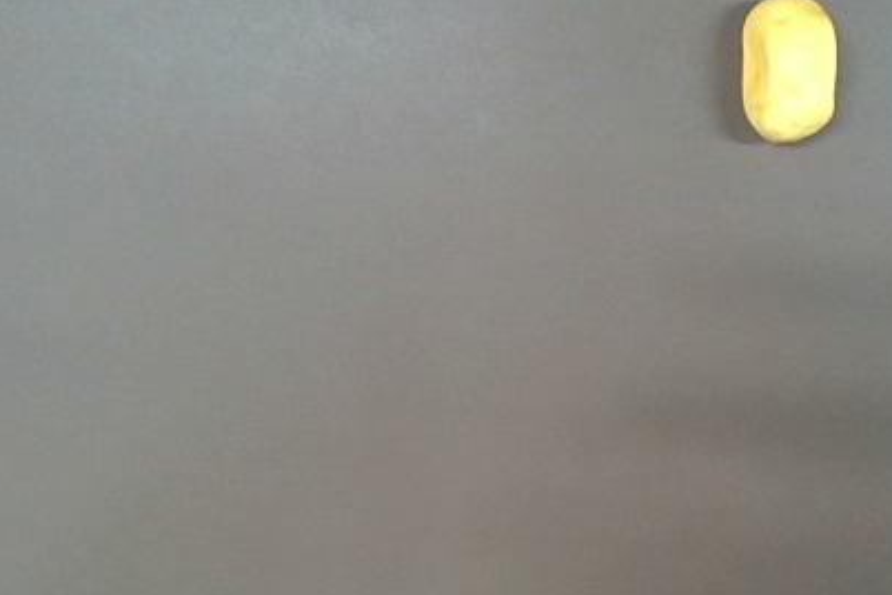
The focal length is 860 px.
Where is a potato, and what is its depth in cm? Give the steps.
Location: (791, 67)
Opposite edges: (740, 68), (837, 68)
Apparent size = 837 − 740 = 97 px
Physical size ≈ 6.1 cm
Distance = focal length × physical size / apparent size = 860 × 6.1 / 97 = 54.1 cm
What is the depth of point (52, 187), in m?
0.636
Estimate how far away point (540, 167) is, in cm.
61.3
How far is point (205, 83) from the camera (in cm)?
61.0
